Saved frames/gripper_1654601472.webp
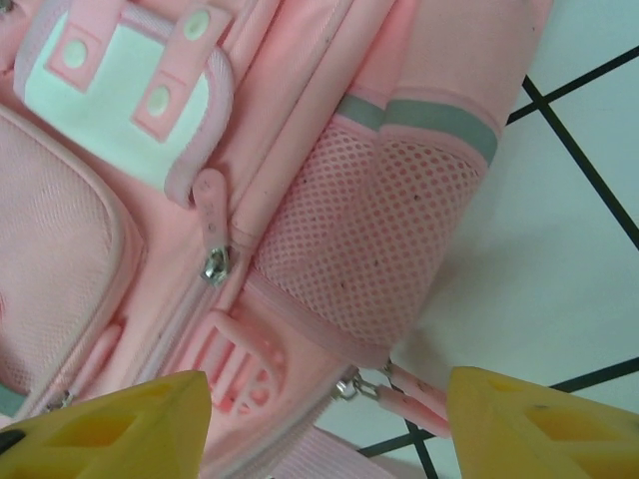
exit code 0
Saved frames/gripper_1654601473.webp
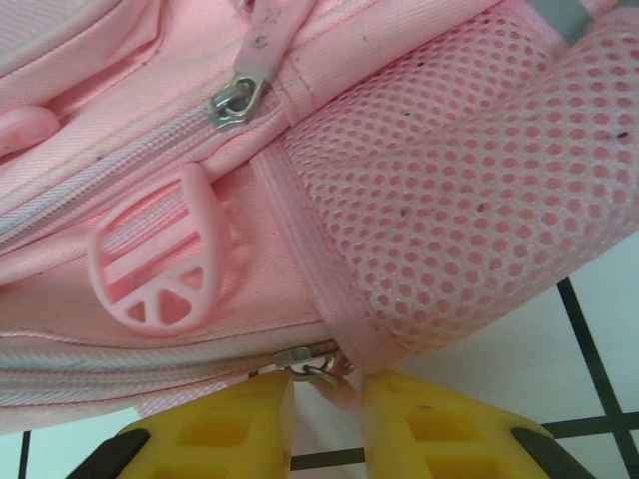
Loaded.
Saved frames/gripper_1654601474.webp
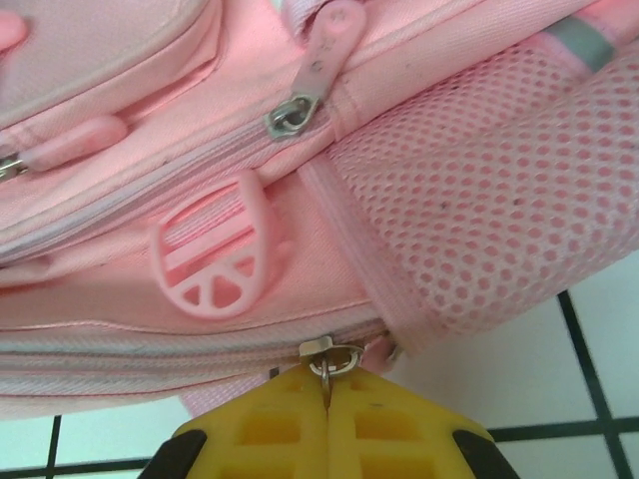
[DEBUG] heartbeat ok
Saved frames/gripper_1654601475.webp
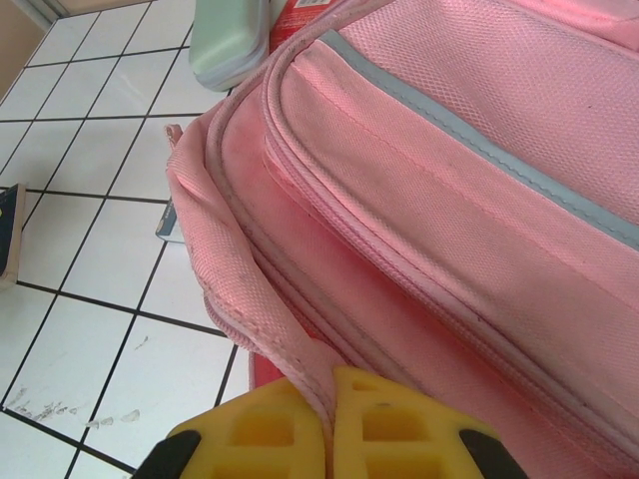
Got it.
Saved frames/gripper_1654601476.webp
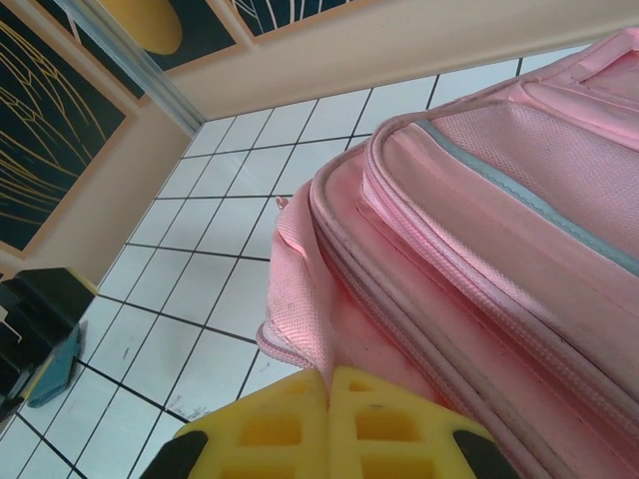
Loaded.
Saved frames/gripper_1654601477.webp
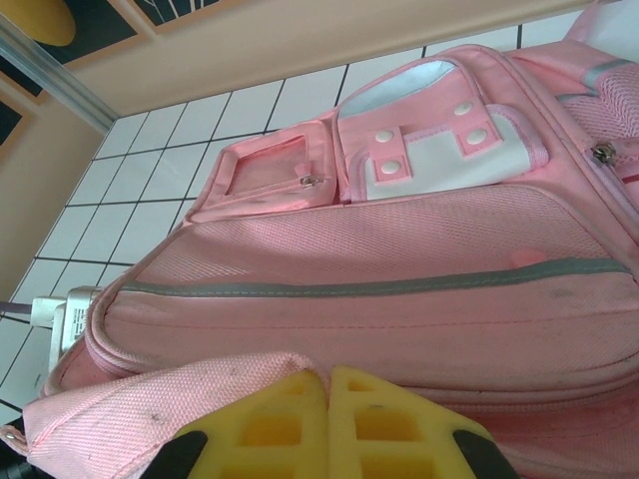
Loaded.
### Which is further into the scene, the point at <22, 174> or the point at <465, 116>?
The point at <22, 174>

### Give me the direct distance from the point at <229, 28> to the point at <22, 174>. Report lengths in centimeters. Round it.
~45 cm

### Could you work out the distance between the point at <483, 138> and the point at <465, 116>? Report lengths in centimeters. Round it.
~3 cm

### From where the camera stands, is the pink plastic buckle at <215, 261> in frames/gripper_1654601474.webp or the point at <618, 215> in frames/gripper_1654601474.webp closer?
The point at <618, 215> in frames/gripper_1654601474.webp

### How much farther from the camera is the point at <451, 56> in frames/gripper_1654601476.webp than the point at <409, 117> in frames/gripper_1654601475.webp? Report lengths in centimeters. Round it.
39 cm

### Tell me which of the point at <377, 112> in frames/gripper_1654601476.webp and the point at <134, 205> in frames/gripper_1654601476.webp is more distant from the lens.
The point at <134, 205> in frames/gripper_1654601476.webp

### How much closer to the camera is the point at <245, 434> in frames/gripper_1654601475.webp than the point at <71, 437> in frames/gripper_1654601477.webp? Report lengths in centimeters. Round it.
5 cm

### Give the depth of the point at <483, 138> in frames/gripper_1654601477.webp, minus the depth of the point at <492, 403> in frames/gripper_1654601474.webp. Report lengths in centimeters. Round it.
14 cm

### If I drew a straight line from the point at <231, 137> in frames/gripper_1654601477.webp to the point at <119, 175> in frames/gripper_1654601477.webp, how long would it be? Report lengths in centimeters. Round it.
~23 cm

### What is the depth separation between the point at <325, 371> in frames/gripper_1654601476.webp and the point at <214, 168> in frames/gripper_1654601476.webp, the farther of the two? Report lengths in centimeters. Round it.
~61 cm

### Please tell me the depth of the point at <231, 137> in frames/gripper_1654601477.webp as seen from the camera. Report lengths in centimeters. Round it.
~55 cm

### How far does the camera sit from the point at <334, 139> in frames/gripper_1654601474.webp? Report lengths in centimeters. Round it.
~12 cm

